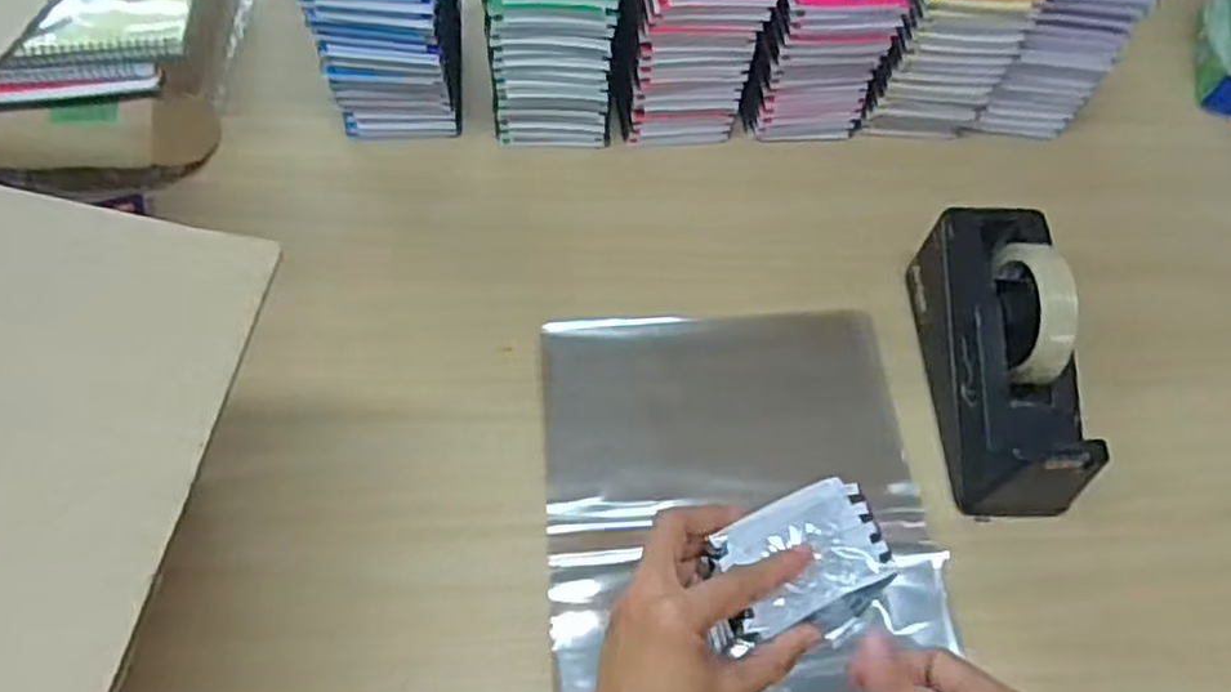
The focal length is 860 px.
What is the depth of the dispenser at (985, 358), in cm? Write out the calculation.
Edges: (973, 207), (1042, 517)
Actual size ~ 21.8 cm
Size in the image = sqrt((1042 - 973)**2 + (517 - 207)**2) = 318 px
Distance = focal length * actual size / size in the image = 860 * 21.8 / 318 = 59.0 cm
